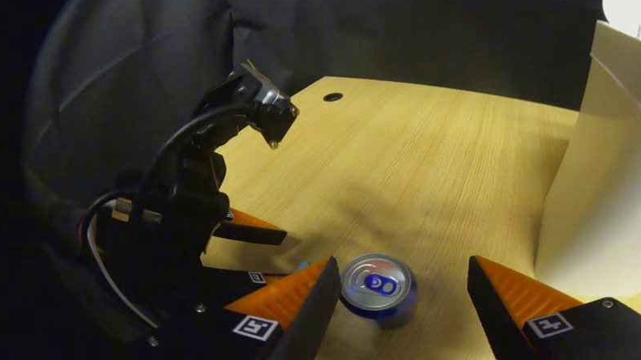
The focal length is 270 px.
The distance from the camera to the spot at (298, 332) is 0.091 m.
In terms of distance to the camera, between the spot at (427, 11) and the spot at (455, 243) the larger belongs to the spot at (427, 11).
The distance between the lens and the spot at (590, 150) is 0.129 m.
